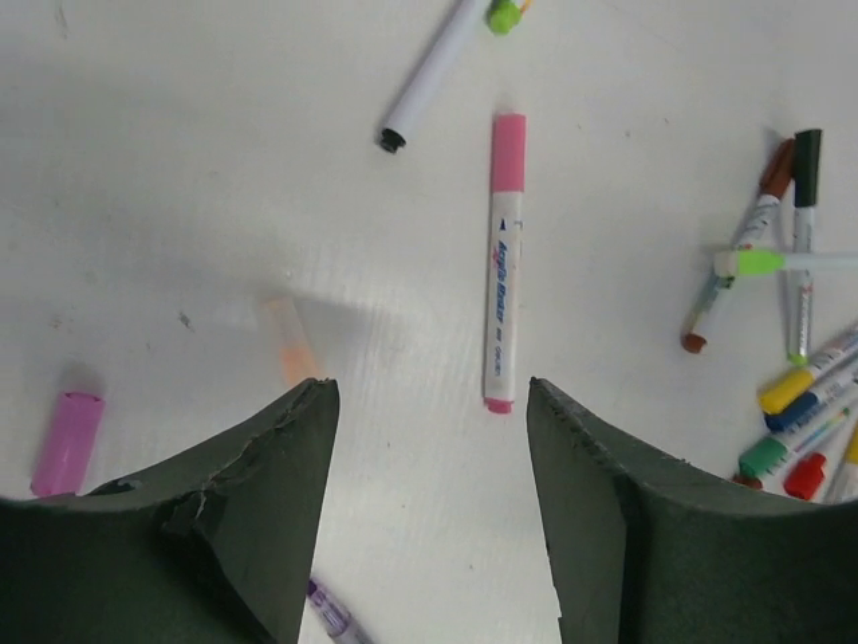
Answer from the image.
forward distance from the fingertips along the tool axis to the white pen at column 400, row 124: 3.7 inches
L/R of the pink cap at column 70, row 442 w.r.t. gripper: left
the white pen at column 400, row 124 left/right of gripper: left
